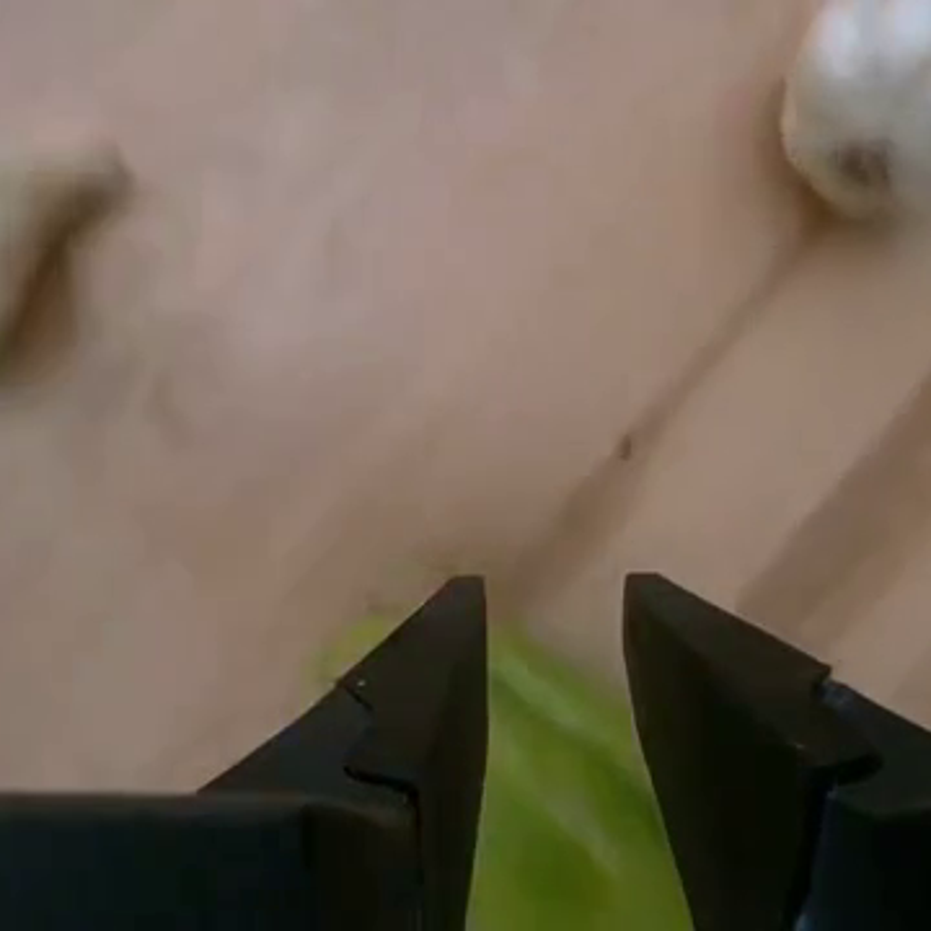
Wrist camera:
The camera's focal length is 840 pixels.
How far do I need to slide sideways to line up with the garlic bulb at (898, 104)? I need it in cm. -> For the garlic bulb at (898, 104): 7.2 centimeters right.
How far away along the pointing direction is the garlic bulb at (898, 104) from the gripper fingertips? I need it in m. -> Close to 0.079 meters.
